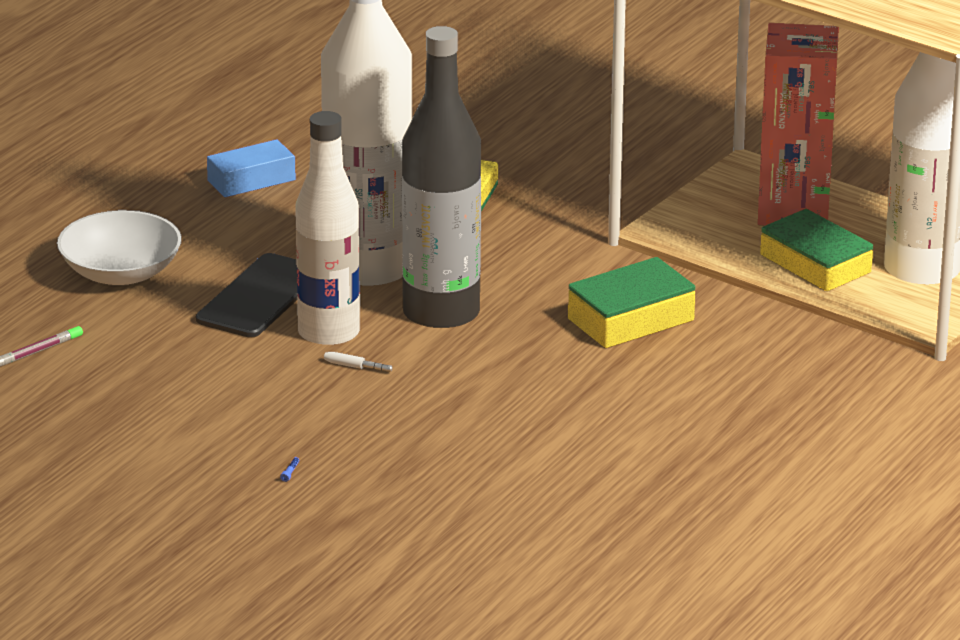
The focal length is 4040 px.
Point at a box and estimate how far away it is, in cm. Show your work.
Pixel: (797, 120)
Edges: (762, 123), (832, 127)
Size in pixels = √((832 − 762)² + (127 − 123)²) = 70 px
Actual size ≈ 7.0 cm
Distance = focal length × actual size ÷ size in pixels = 4040 × 7.0 ÷ 70 = 404.0 cm
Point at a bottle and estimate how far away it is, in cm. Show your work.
Pixel: (327, 240)
Edges: (296, 228), (358, 227)
Size in pixels = √((358 − 296)² + (228 − 227)²) = 62 px
Actual size ≈ 5.9 cm
Distance = focal length × actual size ÷ size in pixels = 4040 × 5.9 ÷ 62 = 384.5 cm
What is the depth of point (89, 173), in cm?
420.0
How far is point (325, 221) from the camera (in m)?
3.835
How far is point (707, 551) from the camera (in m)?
3.598
